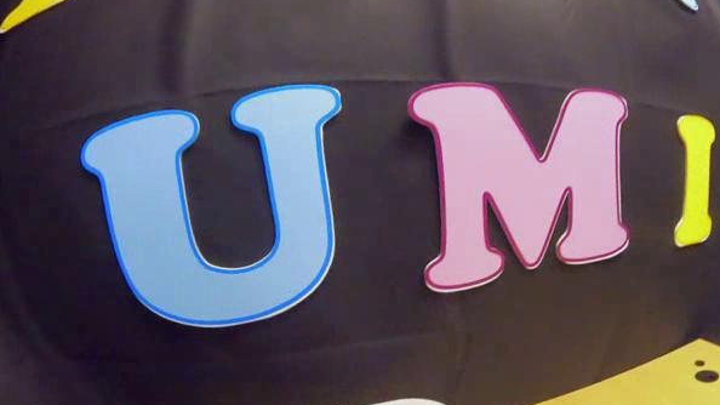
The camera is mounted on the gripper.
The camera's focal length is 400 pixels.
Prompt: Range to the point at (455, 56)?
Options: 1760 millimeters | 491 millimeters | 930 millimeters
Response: 491 millimeters

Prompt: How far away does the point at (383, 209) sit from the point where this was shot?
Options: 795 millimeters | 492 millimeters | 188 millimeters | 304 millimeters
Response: 492 millimeters

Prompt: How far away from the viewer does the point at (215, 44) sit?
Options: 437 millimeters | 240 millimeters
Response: 437 millimeters

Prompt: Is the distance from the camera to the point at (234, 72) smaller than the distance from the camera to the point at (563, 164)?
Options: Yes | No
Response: Yes

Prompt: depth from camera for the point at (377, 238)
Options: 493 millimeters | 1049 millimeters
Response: 493 millimeters

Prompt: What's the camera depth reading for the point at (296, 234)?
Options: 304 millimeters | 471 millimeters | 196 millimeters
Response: 471 millimeters

